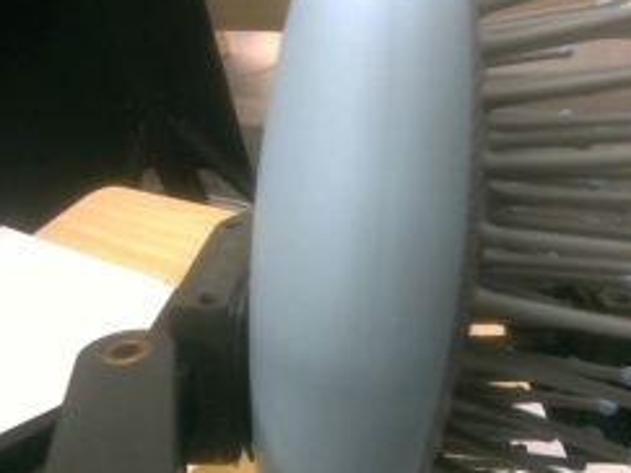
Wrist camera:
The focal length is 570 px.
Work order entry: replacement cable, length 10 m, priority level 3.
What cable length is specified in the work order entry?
The specified cable length is 10 m.
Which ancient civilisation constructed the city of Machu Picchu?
Machu Picchu was constructed by the Inca civilisation.
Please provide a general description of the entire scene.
A light blue-grey object with a smooth, curved back and many thin bristles, resembling a hairbrush, fills the centre of the view. Black mechanical parts are visible at the lower left, next to a bright white surface and a light wood-coloured surface. The upper left of the background is very dark.
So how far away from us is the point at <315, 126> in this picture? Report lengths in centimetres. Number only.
6.1
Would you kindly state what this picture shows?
The picture shows a close view of a light blue-grey brush with many bristles, beside black mechanical parts and a wood-coloured surface.
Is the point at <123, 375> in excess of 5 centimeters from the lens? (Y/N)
Y
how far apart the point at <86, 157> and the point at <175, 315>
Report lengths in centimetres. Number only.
142.8
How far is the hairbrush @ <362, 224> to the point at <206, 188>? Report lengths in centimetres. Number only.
160.3
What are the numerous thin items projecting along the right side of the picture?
Brush bristles.
